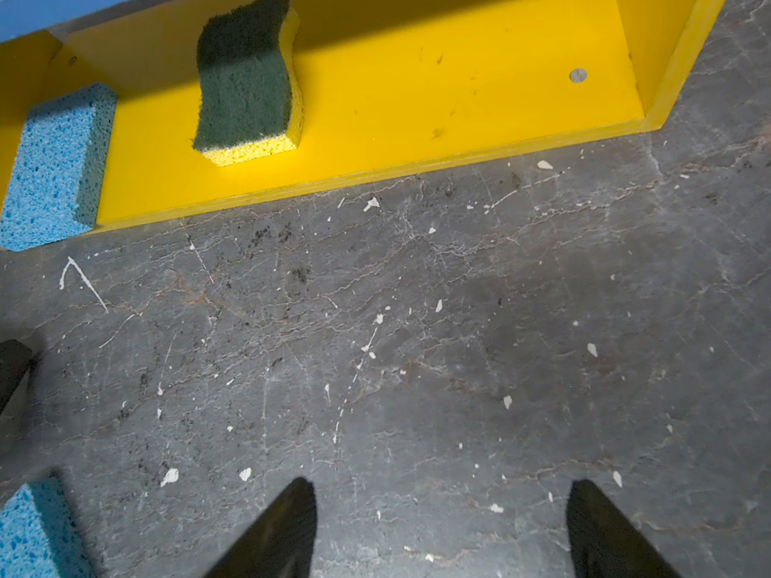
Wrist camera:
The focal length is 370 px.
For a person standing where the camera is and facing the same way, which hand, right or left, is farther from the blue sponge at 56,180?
Right

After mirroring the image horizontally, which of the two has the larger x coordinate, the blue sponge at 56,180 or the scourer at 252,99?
The blue sponge

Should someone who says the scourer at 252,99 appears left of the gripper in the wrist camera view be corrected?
No

